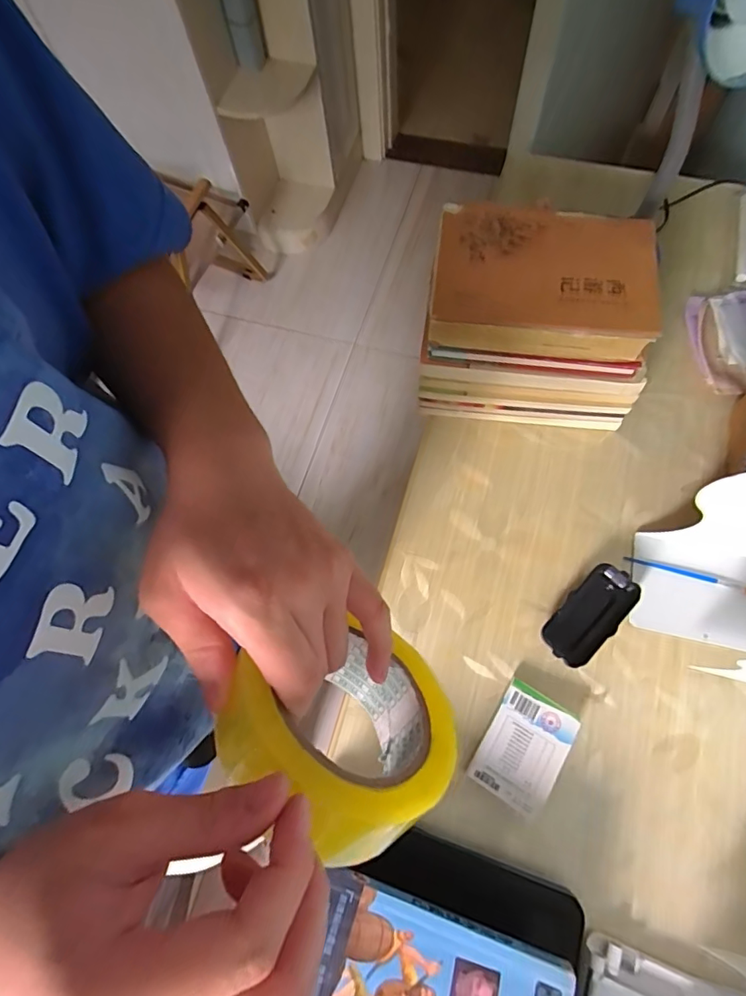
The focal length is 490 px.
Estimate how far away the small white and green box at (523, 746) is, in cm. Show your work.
Opposite edges: (548, 698), (498, 798)
True size ~ 10.7 cm
Size in the image = sqrt((548 - 498)**2 + (798 - 698)**2) = 112 px
Distance = focal length * true size / size in the image = 490 * 10.7 / 112 = 46.8 cm
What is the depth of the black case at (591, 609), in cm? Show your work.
Opposite edges: (625, 570), (556, 658)
True size ~ 11.6 cm
Size in the image = sqrt((625 - 556)**2 + (658 - 570)**2) = 112 px
Distance = focal length * true size / size in the image = 490 * 11.6 / 112 = 50.8 cm
